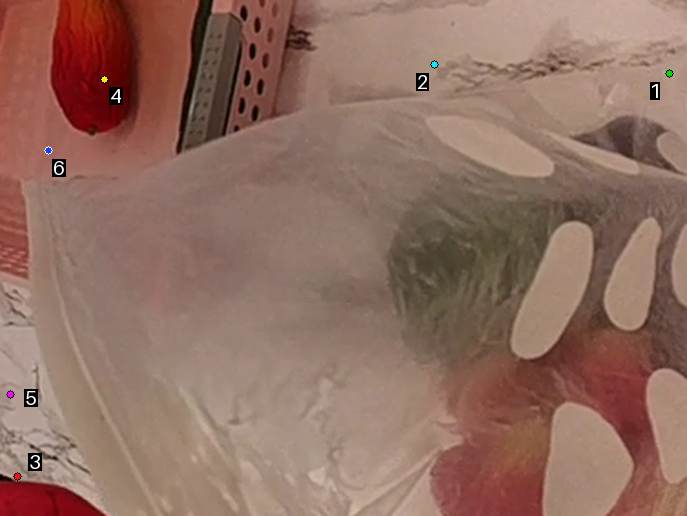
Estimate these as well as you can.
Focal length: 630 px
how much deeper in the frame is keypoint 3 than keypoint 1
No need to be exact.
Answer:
About 14 cm
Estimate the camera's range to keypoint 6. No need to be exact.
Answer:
About 41 cm
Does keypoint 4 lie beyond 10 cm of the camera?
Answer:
Yes
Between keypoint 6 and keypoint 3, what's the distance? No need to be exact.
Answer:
About 25 cm
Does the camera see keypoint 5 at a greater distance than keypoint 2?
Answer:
Yes
